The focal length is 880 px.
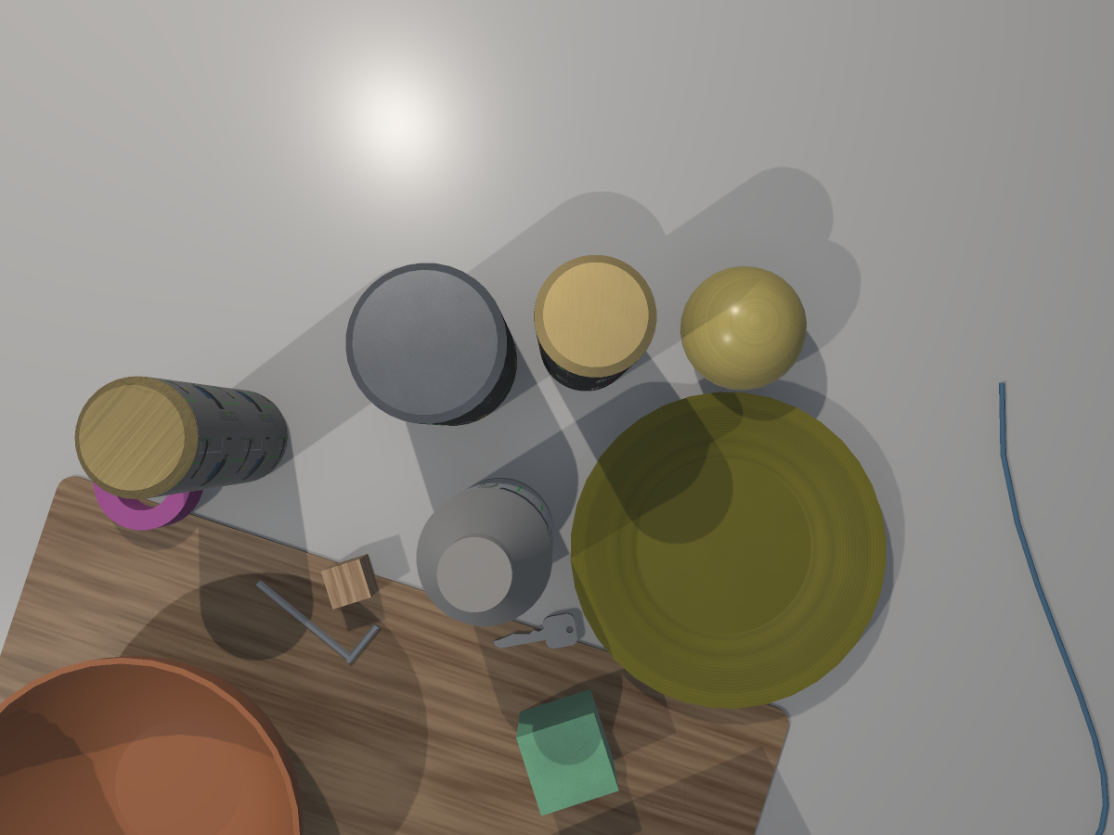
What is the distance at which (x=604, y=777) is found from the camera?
0.460 meters

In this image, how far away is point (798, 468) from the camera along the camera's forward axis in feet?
1.629

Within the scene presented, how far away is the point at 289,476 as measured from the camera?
0.508 meters

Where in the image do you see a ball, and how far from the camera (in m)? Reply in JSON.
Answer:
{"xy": [743, 327], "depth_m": 0.443}

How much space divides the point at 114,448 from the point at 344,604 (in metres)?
0.158

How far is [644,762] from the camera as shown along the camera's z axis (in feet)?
1.650

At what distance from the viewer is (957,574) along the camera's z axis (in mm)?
507

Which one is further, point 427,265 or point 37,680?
point 37,680

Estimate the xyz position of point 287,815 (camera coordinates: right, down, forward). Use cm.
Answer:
(-14.5, 21.4, 47.4)

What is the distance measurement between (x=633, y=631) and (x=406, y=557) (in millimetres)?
136

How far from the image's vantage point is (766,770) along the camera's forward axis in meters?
0.503

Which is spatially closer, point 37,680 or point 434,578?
point 434,578

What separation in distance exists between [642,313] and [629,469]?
0.139 meters

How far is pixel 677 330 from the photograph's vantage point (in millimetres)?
509

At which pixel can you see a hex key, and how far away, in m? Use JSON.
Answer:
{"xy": [317, 630], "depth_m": 0.501}

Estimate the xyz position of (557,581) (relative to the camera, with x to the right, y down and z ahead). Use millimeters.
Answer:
(0, 94, 507)

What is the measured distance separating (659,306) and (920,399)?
0.160 metres

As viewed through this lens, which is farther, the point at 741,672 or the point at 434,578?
the point at 741,672

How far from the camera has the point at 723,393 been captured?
48.9 cm
